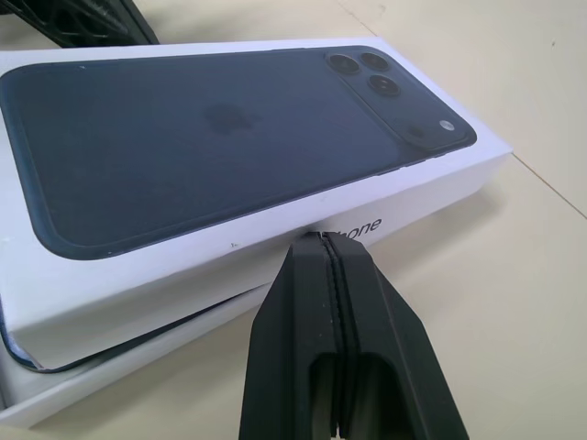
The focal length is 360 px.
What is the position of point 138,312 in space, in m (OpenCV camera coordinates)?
(-0.033, 0.020, 0.080)

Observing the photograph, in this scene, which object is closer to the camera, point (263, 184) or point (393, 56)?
point (263, 184)

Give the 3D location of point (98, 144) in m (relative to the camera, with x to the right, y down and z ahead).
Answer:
(-0.049, -0.019, 0.092)

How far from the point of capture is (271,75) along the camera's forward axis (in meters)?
0.132

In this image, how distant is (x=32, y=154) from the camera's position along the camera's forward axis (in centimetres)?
8.5

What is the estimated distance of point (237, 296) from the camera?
10.3cm

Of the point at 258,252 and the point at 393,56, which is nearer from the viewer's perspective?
the point at 258,252

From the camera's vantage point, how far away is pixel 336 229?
0.342ft

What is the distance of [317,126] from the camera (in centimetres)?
11.9

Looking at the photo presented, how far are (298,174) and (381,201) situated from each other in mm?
26

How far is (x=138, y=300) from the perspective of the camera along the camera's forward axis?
7.6 centimetres

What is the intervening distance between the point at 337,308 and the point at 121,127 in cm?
7.4

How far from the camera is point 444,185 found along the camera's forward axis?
128 millimetres

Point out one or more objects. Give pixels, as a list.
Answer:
- phone (26, 358)

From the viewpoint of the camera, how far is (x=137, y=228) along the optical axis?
3.13 inches

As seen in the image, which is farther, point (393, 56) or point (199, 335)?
point (393, 56)

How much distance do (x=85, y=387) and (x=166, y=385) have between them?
20mm

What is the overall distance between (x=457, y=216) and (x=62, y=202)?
0.500ft
